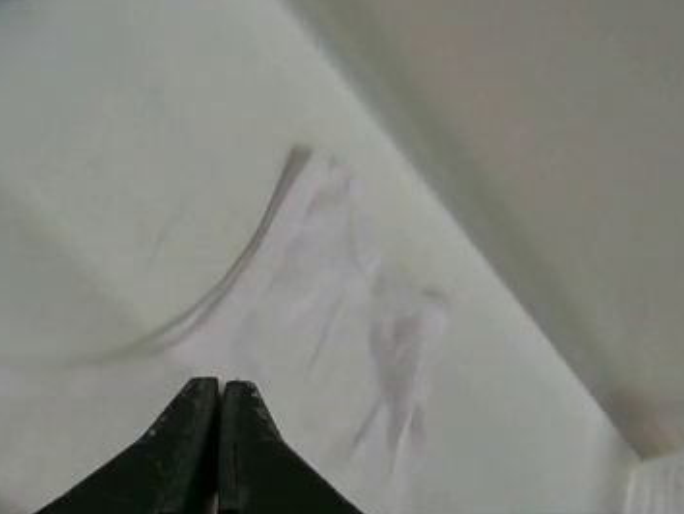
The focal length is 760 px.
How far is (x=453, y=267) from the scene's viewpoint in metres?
0.550

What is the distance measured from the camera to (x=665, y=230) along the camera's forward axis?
554 millimetres

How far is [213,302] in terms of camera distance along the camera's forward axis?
1.211 feet

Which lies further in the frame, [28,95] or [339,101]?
[339,101]

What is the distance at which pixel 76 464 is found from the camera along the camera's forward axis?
0.296m

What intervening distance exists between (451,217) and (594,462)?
0.288 metres

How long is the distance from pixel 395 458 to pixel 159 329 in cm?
19.3

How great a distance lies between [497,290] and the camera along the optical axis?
595 mm

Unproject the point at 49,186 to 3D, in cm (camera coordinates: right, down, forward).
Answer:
(-12.3, -3.0, 30.7)

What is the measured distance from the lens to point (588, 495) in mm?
672

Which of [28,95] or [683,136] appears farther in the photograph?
[683,136]

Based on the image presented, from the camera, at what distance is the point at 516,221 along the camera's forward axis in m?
0.590

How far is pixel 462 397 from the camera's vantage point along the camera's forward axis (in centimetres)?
53.5

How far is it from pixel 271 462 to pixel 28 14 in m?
0.281

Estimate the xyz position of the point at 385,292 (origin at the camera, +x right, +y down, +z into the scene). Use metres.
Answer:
(0.026, 0.023, 0.482)

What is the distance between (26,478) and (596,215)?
42.9cm

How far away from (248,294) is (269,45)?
0.474 ft

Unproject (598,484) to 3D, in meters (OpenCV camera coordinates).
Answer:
(0.227, 0.203, 0.690)

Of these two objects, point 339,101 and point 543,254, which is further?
point 543,254

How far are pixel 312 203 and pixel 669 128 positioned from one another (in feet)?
0.722

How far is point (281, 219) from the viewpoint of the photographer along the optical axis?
416 millimetres

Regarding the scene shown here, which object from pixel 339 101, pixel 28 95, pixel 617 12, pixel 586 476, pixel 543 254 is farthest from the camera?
pixel 586 476

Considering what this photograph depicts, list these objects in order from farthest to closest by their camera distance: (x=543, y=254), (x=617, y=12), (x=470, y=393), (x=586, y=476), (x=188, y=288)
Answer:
(x=586, y=476) > (x=543, y=254) > (x=470, y=393) > (x=617, y=12) > (x=188, y=288)
